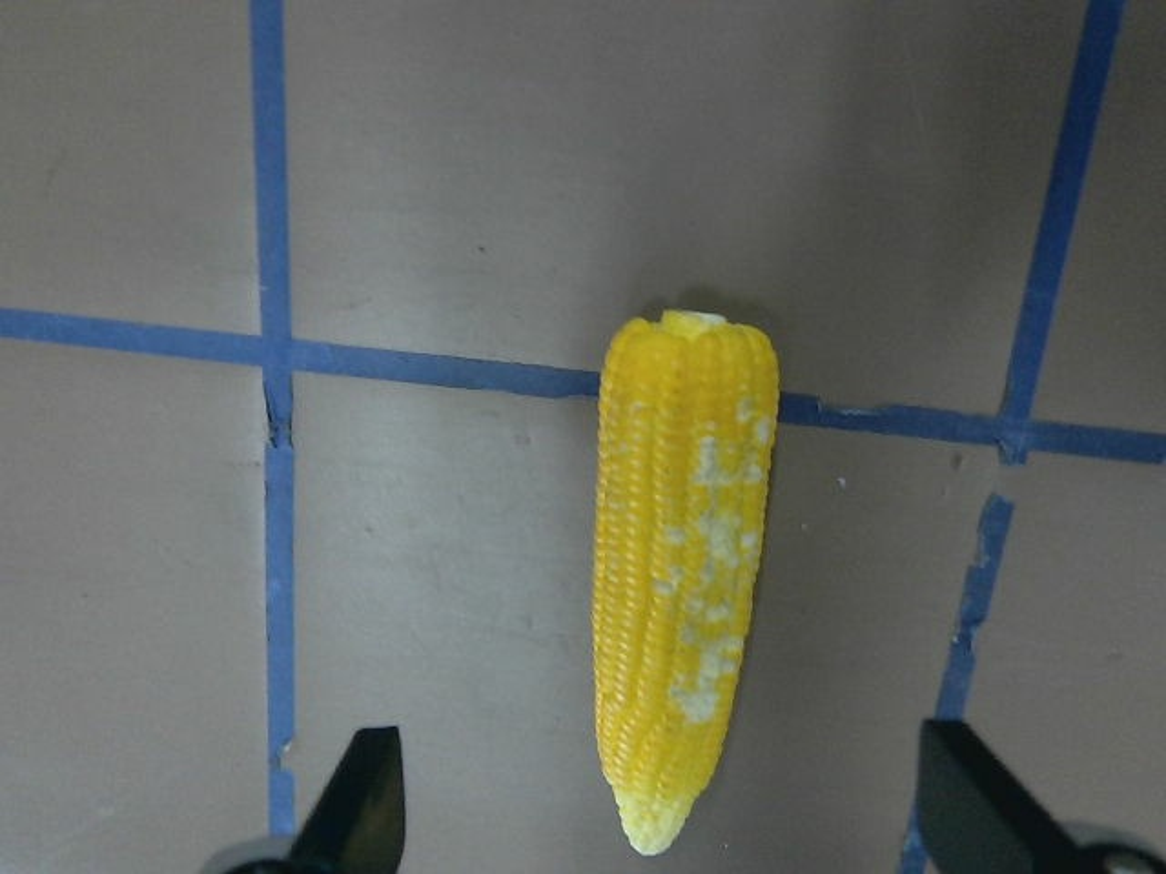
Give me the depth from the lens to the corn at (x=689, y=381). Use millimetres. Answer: approx. 226 millimetres
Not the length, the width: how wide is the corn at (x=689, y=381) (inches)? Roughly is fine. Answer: approx. 2 inches
